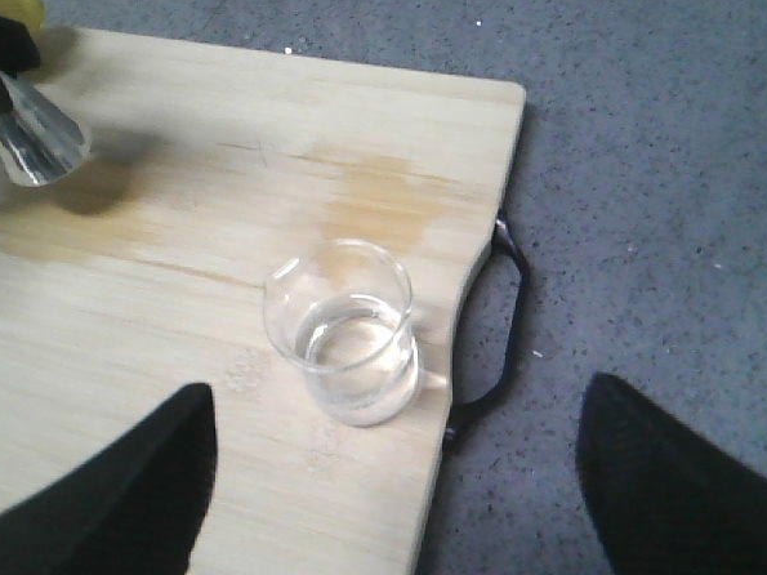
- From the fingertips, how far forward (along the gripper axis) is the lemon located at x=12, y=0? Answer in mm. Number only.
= 279
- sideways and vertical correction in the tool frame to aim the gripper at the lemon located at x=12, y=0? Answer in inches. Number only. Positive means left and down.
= (+8.4, -3.0)
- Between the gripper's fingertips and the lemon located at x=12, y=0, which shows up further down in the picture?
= the gripper's fingertips
